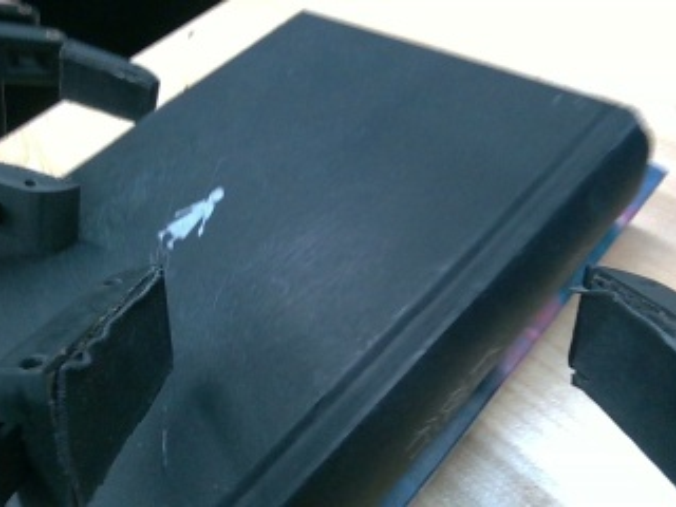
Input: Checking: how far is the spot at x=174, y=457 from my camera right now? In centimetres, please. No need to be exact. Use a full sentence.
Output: Seen from the camera, the spot at x=174, y=457 lies at a depth of 8 cm.
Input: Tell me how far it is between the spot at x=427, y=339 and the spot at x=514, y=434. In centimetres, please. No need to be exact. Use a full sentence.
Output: The spot at x=427, y=339 and the spot at x=514, y=434 are 7 cm apart.
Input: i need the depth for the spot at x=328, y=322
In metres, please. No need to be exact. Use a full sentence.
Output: The distance from the camera to the spot at x=328, y=322 is 0.09 m.
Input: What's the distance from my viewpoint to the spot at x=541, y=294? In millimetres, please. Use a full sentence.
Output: The estimated depth of the spot at x=541, y=294 from the camera is 124 mm.
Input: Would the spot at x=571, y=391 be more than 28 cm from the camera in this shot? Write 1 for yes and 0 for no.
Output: 0
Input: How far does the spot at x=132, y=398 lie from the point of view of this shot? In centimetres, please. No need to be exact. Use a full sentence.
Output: The z-distance from the camera to the spot at x=132, y=398 is 7 cm.
